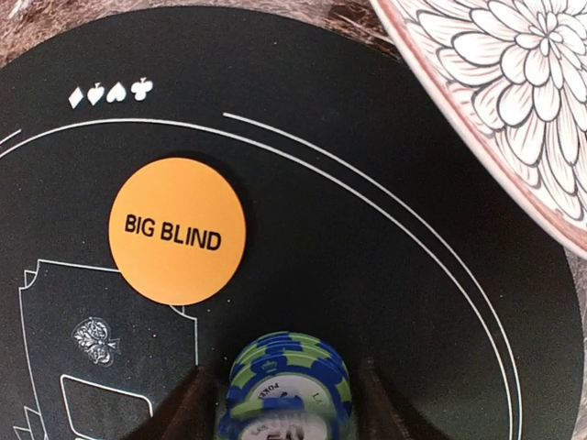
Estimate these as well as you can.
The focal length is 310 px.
Tell me how the hand must move, in its own frame, to be at the orange BIG BLIND button.
=> 3.6 centimetres to the left, 4.2 centimetres up, 2.6 centimetres forward
